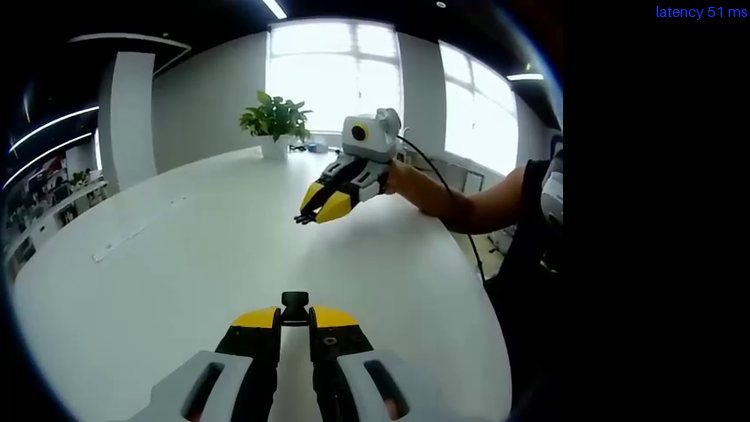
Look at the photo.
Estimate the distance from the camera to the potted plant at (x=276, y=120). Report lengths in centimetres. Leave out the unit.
76
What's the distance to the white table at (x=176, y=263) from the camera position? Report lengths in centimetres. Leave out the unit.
21
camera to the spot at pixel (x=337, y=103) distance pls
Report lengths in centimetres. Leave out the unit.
189
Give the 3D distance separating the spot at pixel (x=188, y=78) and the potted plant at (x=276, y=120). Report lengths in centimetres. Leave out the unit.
265
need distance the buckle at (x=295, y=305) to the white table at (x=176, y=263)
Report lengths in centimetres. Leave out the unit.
17
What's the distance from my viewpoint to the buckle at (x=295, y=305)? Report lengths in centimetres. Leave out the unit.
13
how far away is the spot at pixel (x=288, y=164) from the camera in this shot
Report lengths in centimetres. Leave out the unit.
75
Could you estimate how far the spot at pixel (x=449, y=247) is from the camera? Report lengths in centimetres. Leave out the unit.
22
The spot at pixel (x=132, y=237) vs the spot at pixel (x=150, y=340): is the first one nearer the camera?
No.
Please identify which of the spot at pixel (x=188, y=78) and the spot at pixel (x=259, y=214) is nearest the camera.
spot at pixel (x=259, y=214)
